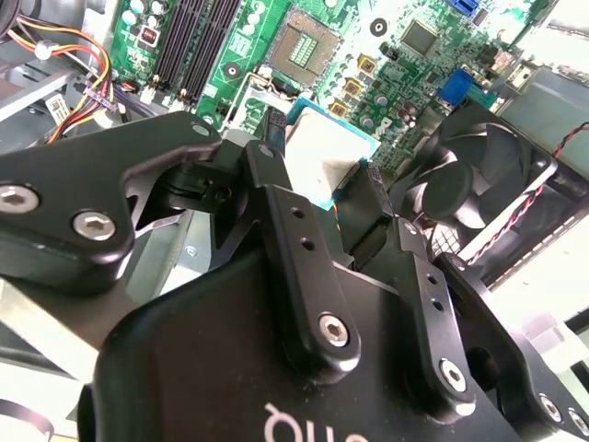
**Question:** What's the z-distance of the black fan at (479, 176) from the camera? [m] Just the number.
**Answer:** 0.196

**Question:** Quick one: the surface at (46, 206) or the surface at (139, 217), which is farther out from the camera?
**Answer:** surface at (139, 217)

**Question:** How far back from the lens is the surface at (385, 176)? [m] Just the number.
**Answer:** 0.310

**Question:** need distance the black fan at (479, 176) to the surface at (139, 217)
[m] Just the number.
**Answer:** 0.174

**Question:** distance camera the surface at (536, 128)
[m] Just the number.
**Answer:** 0.208

**Question:** Any idea how far the surface at (540, 423) is from the surface at (385, 176)? [m] Just the number.
**Answer:** 0.242

**Question:** How far is the surface at (358, 29) from where the picture was taken? [m] Just the number.
**Answer:** 0.247

**Question:** So how far away from us is the surface at (540, 423) in this picture? [m] Just the number.
**Answer:** 0.083

